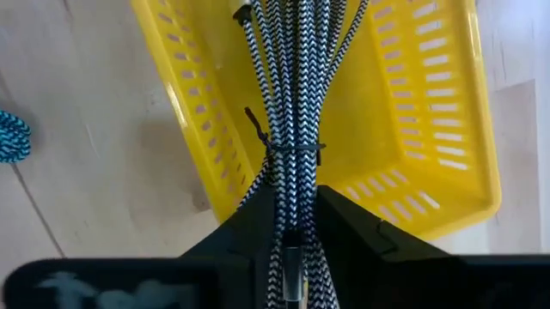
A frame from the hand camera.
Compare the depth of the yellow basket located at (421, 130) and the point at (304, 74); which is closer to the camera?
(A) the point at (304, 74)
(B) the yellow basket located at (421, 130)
A
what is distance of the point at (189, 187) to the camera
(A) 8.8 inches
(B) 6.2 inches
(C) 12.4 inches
B
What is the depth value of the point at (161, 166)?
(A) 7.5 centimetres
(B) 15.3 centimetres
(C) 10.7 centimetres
B
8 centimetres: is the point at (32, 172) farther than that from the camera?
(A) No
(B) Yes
B
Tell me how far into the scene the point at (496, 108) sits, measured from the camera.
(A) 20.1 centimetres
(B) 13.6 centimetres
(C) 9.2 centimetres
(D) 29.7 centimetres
A
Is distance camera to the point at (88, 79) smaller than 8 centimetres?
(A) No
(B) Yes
A
